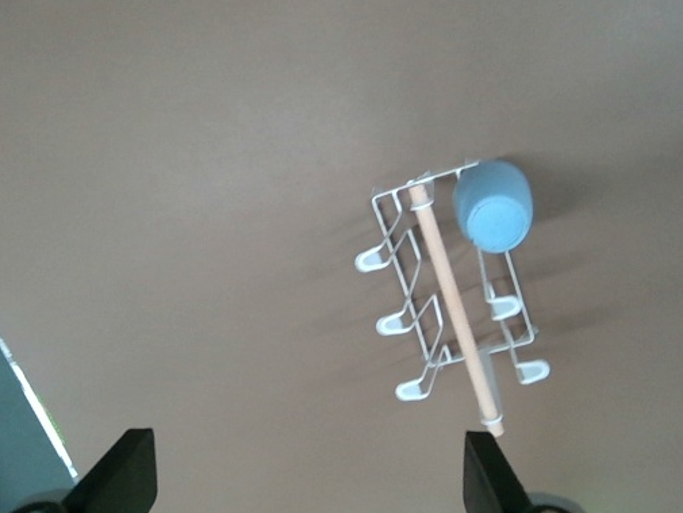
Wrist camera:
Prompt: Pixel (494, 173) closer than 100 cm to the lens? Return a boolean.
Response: True

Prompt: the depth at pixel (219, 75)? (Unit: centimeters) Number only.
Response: 63.0

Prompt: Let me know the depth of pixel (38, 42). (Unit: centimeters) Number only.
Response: 66.1

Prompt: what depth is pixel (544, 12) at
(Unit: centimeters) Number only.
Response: 55.0

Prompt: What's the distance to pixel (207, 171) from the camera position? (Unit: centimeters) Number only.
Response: 66.3

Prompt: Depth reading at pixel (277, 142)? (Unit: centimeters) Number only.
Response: 63.7

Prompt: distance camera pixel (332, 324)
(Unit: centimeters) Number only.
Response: 68.5

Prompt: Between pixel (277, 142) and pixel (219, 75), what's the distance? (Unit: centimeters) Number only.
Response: 10.6

